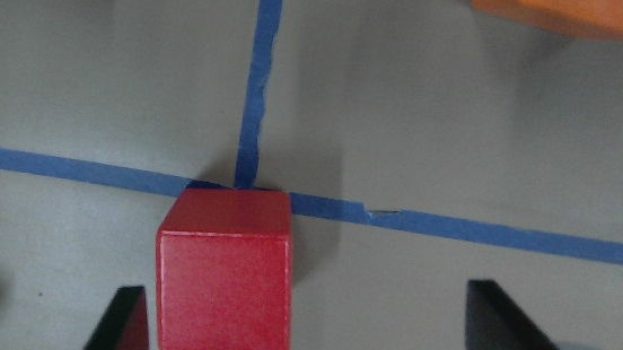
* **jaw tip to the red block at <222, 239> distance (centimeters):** 4.0
